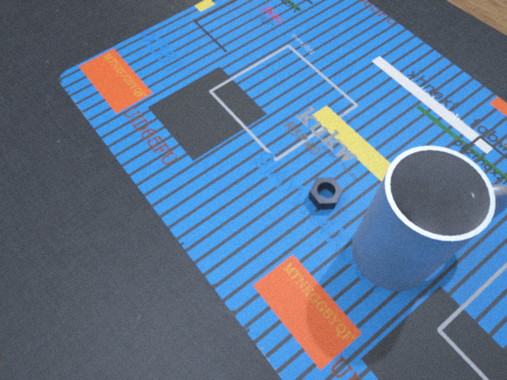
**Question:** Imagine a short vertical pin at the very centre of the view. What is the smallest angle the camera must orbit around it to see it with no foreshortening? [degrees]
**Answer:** About 62 degrees.

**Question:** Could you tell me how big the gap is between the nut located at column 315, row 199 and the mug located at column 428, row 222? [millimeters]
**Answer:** About 27 mm.

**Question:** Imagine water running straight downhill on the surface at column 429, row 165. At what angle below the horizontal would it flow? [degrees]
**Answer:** About 90 degrees.

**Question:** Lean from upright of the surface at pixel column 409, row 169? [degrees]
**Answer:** About 0 degrees.

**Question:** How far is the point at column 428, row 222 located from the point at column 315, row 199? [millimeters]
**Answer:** About 95 mm.

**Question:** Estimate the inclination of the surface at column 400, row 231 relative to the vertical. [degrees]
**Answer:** About 0 degrees.

